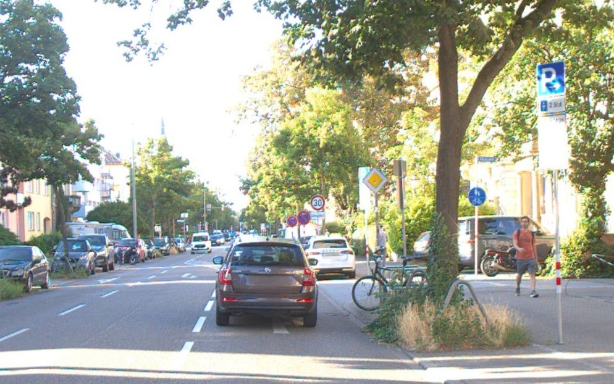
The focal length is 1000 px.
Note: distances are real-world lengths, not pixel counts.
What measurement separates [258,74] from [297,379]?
53594mm

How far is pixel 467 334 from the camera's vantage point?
13.7 meters

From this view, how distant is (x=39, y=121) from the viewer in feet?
92.5

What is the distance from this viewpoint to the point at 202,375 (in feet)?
35.5

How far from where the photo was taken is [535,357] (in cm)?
1212

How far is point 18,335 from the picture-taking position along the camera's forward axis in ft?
51.5

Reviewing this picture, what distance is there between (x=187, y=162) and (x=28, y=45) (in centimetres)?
5106

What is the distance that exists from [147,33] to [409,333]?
774 cm

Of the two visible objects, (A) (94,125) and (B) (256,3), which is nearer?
(B) (256,3)

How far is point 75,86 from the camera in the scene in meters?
29.9

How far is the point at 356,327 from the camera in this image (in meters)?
16.9

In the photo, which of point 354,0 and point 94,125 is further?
point 94,125

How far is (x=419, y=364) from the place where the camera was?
12.1 metres

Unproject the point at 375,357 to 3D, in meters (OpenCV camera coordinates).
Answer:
(0.89, 2.02, 12.76)

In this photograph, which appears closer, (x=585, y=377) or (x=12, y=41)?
(x=585, y=377)

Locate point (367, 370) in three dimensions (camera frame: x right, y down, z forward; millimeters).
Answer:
(697, 1962, 11451)

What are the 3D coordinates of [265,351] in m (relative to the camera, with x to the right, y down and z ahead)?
(-0.54, 2.00, 13.04)

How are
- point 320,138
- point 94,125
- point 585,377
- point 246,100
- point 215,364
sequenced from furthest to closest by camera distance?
1. point 246,100
2. point 94,125
3. point 320,138
4. point 215,364
5. point 585,377

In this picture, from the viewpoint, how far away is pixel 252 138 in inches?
2596

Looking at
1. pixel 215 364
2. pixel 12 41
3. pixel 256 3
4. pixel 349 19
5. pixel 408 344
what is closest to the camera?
pixel 215 364

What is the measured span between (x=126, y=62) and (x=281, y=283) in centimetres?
542

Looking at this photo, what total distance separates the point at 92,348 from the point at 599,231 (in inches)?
895

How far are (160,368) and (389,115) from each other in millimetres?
50207
